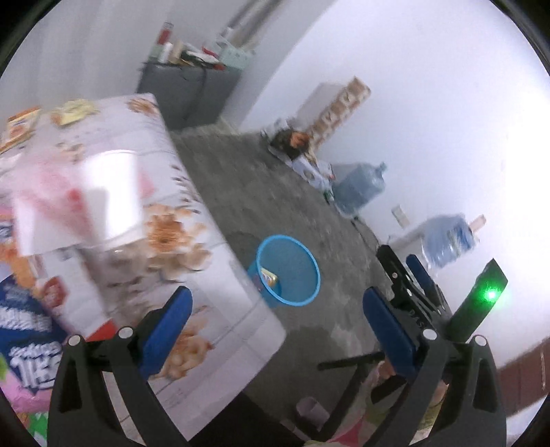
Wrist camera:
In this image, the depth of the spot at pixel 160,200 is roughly 0.261 meters.
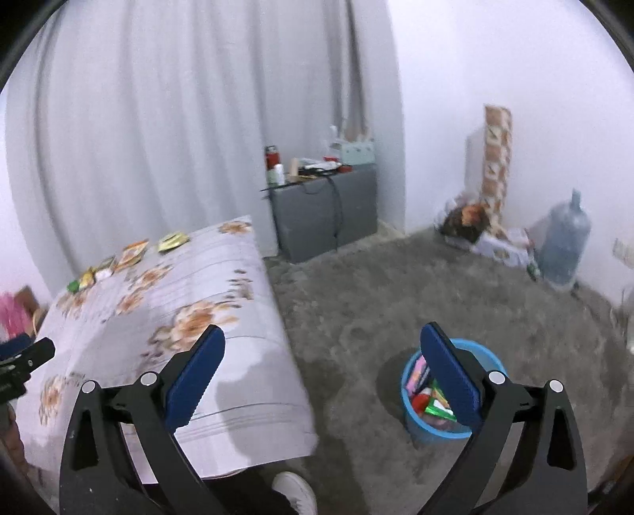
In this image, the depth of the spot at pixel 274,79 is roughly 0.985 meters.
